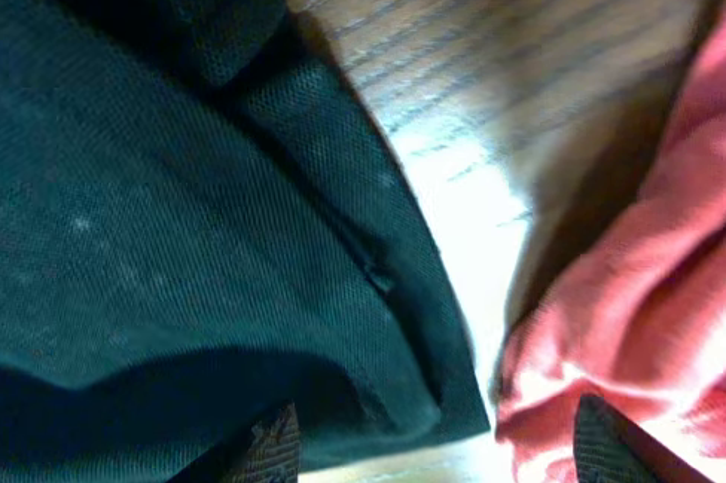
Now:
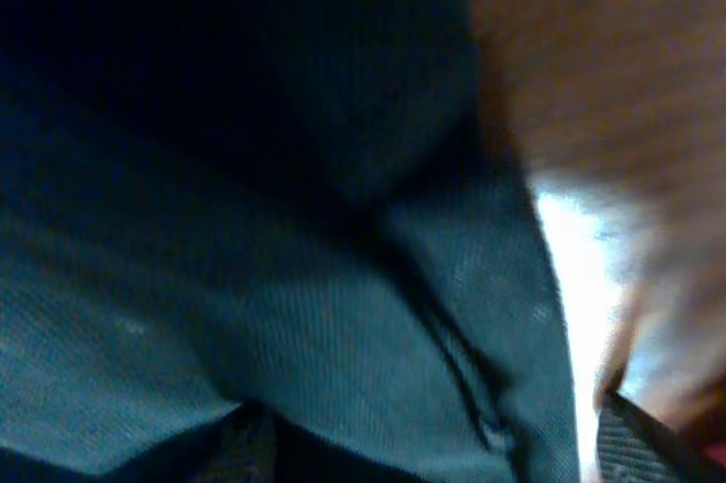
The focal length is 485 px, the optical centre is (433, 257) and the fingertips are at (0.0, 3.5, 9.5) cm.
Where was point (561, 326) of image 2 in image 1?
[409, 193]
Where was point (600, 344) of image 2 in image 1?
[446, 206]
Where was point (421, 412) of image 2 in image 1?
[319, 269]
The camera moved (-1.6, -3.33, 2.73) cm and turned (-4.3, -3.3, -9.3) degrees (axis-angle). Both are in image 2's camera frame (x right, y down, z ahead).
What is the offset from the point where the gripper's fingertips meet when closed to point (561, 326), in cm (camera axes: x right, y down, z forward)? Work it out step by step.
Same point in image 1: (409, 193)
Lens distortion: small
Corrected for the turn = (409, 193) rotated by (4.3, 3.3, 9.3) degrees = (450, 155)
Shift in y = 155 − 326 = -171 px
Pixels from centre = 155 − 257 = -102 px
Depth = (focal length × move down − pixels from centre × move ahead) ÷ shift = (485 × (-3.33) − (-102) × 2.73) ÷ (-171) = (-1615.05 − (-278.46)) ÷ (-171) = -1336.59 ÷ (-171) = 7.8 cm
Right of the camera = (x − centre x) × depth ÷ focal length = (561 − 433) × 7.8 ÷ 485 = 2.1 cm
Down from the camera = (y − centre y) × depth ÷ focal length = (326 − 257) × 7.8 ÷ 485 = 1.1 cm
From the fingertips = (right, down, depth) − fingertips = (2.1, 1.1, 7.8) − (0.0, 3.5, 9.5) = (2.1, -2.4, -1.7) cm
Would the fingertips close on that exact spot? no
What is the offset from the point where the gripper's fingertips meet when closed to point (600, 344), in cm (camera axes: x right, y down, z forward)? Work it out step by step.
Same point in image 1: (446, 206)
Lens distortion: small
Corrected for the turn = (446, 206) rotated by (4.3, 3.3, 9.3) degrees = (485, 174)
Shift in y = 174 − 344 = -170 px
Pixels from centre = 174 − 257 = -83 px
Depth = (focal length × move down − pixels from centre × move ahead) ÷ shift = (485 × (-3.33) − (-83) × 2.73) ÷ (-170) = (-1615.05 − (-226.59)) ÷ (-170) = -1388.46 ÷ (-170) = 8.2 cm
Right of the camera = (x − centre x) × depth ÷ focal length = (600 − 433) × 8.2 ÷ 485 = 2.8 cm
Down from the camera = (y − centre y) × depth ÷ focal length = (344 − 257) × 8.2 ÷ 485 = 1.5 cm
From the fingertips = (right, down, depth) − fingertips = (2.8, 1.5, 8.2) − (0.0, 3.5, 9.5) = (2.8, -2.0, -1.3) cm
Would the fingertips close on that exact spot? no
